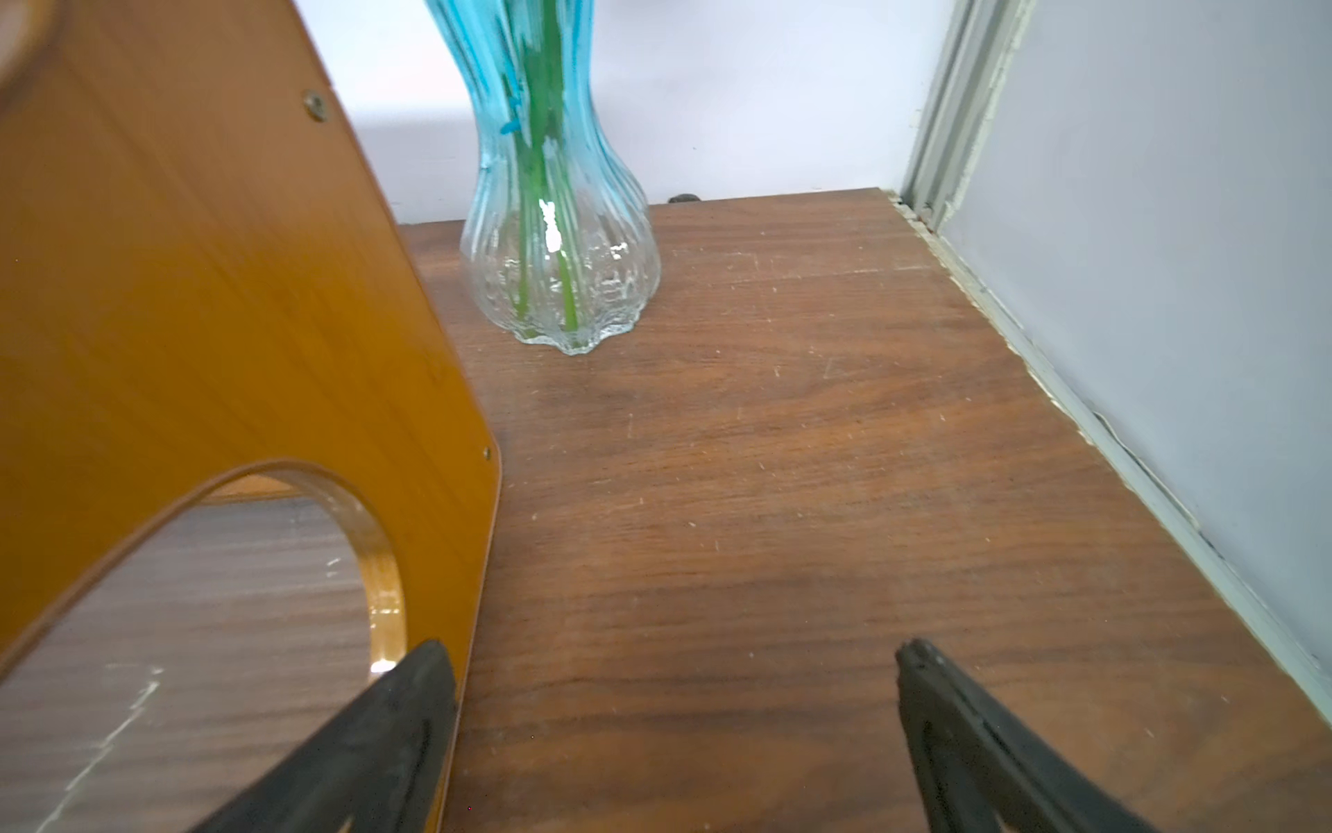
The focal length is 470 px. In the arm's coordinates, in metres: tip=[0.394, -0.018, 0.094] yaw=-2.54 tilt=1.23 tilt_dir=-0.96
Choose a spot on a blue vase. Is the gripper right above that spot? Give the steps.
Blue vase: pixel (561, 237)
Spot straight below the gripper: (679, 757)
Gap right in the picture: about -0.057 m
Gap up in the picture: about 0.197 m
Picture right, in the arm's axes = (cos(yaw), sin(yaw)) = (cos(-2.54), sin(-2.54)) = (-0.824, -0.566)
Picture up, in the arm's axes = (-sin(yaw), cos(yaw)) = (0.566, -0.824)
Move = gap right * picture right + gap up * picture up = -0.057 * (-0.824, -0.566) + 0.197 * (0.566, -0.824) = (0.158, -0.130) m
New position = tip + move = (0.394, -0.018) + (0.158, -0.130) = (0.552, -0.148) m
Length of the move = sqrt(0.158^2 + (-0.130)^2) = 0.205 m
Lined up (within 0.02 m)? 0.205 >= 0.02, so no
